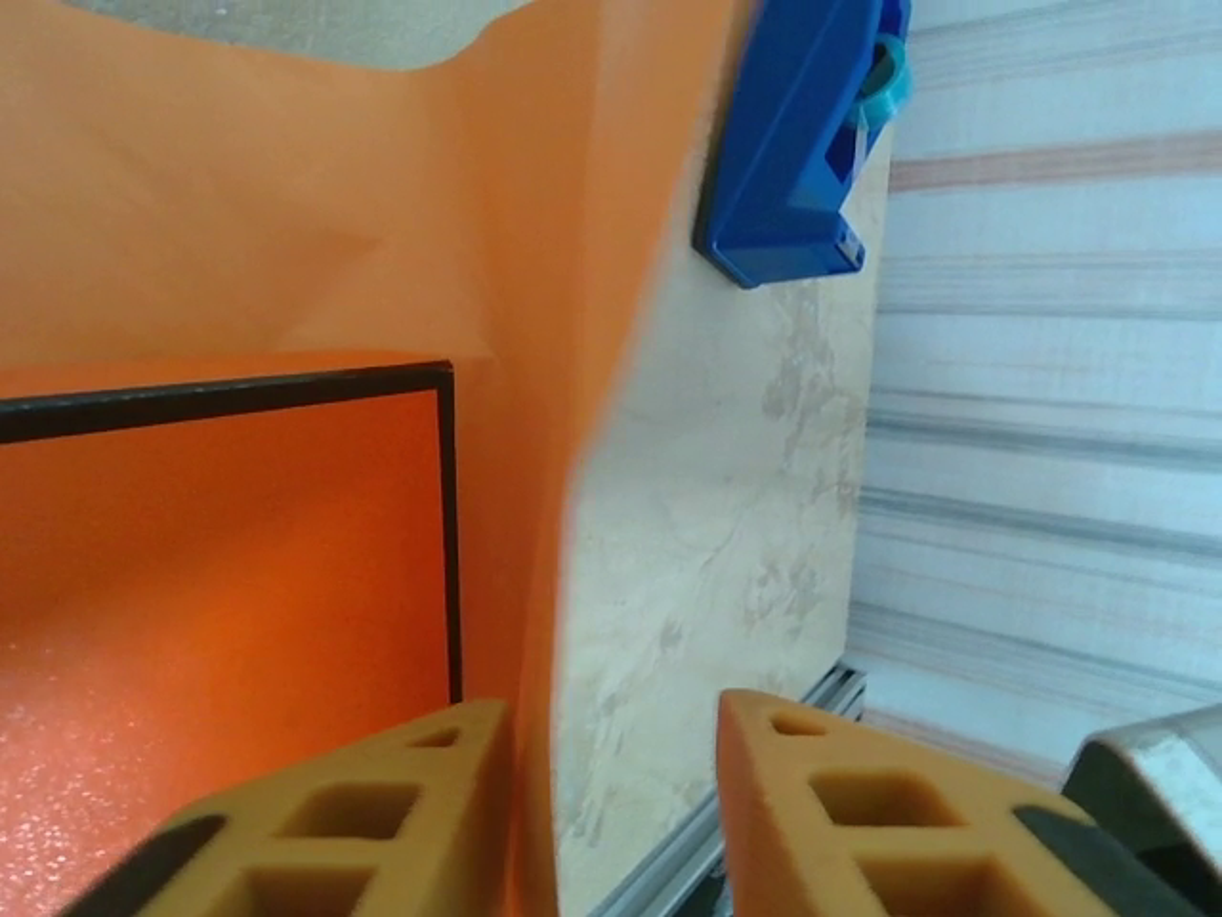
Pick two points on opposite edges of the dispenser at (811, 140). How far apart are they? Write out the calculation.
Real span: about 7.2 cm
Endpoints: (723, 117), (867, 155)
Apparent span = sqrt((867 - 723)^2 + (155 - 117)^2) = 149 px
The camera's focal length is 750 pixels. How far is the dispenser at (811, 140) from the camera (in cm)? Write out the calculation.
Depth = focal length * real span / apparent span = 750 * 7.2 / 149 = 36.2 cm
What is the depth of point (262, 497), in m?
0.12
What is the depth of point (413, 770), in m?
0.07
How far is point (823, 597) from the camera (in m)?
0.60
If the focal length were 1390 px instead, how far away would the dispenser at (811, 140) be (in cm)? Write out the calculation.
Depth = focal length * real span / apparent span = 1390 * 7.2 / 149 = 67.2 cm
